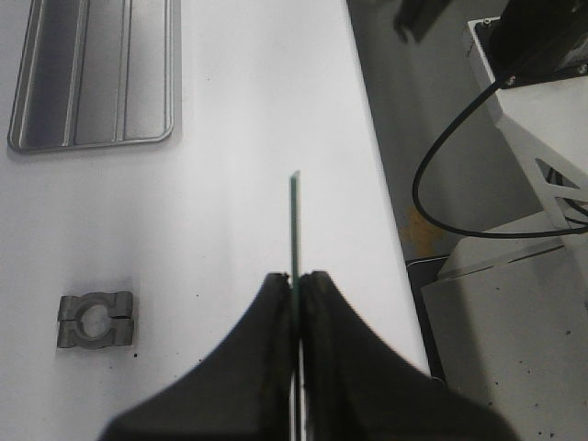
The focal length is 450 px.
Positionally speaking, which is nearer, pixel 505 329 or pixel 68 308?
pixel 68 308

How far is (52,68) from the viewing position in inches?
17.26

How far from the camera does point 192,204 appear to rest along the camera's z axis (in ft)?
1.252

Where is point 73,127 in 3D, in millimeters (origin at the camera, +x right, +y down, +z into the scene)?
(-201, -66, 411)

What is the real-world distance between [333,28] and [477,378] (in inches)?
23.68

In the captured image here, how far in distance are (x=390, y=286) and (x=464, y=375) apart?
0.523 metres

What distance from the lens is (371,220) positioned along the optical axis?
37.2cm

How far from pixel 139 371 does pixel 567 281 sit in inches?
20.82

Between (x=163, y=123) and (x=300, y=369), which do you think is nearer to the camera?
(x=300, y=369)

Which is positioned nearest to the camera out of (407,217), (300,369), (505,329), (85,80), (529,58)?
(300,369)

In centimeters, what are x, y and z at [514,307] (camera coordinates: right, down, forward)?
(32.2, 15.7, 66.5)

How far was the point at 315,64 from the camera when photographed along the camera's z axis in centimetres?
43.8

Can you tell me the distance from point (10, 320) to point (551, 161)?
481 millimetres

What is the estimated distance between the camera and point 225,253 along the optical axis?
1.196 ft

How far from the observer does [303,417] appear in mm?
89

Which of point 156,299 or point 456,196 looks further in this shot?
point 456,196

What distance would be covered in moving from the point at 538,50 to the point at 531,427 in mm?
529

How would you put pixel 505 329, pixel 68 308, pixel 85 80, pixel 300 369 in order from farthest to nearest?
1. pixel 505 329
2. pixel 85 80
3. pixel 68 308
4. pixel 300 369

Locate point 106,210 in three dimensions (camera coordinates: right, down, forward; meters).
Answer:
(-0.158, 0.009, 0.380)

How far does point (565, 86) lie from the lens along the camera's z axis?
1.393 ft

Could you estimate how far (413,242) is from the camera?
115.8 cm

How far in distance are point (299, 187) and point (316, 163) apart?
0.028 m

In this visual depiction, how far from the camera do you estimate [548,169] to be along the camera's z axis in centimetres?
47.2
